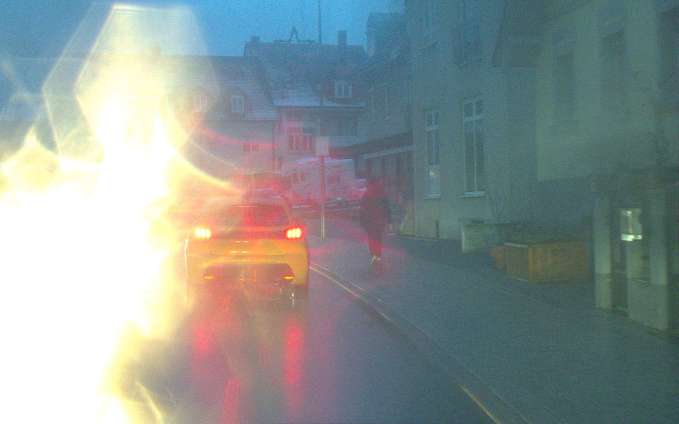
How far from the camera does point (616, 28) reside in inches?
704

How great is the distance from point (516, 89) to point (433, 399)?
19.7 metres

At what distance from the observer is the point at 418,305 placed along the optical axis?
15.4 metres

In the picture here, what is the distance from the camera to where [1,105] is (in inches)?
1865

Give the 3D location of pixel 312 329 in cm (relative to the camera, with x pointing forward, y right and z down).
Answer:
(1588, -33, 159)

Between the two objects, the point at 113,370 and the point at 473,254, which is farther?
the point at 473,254

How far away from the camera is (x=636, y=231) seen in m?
12.2

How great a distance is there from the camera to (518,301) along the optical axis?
15150 millimetres

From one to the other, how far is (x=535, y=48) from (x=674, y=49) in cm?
571

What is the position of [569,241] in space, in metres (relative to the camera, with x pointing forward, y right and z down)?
(17.58, 3.37, 0.49)

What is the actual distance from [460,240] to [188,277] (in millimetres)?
16487

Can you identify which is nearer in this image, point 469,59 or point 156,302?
point 156,302

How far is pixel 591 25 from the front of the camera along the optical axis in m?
19.0

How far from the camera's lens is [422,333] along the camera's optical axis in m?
13.0

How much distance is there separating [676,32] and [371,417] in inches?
386

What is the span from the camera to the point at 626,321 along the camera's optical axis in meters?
12.9

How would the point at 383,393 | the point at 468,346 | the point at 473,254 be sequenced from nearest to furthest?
the point at 383,393 → the point at 468,346 → the point at 473,254

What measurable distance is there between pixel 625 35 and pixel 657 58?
1330 mm

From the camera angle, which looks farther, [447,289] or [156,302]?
[447,289]

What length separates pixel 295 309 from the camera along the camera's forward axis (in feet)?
52.1

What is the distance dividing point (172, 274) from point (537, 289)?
206 inches

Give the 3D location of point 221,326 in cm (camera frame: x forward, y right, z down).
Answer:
(1580, -150, 154)

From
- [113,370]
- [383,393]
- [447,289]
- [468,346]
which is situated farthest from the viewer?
[447,289]
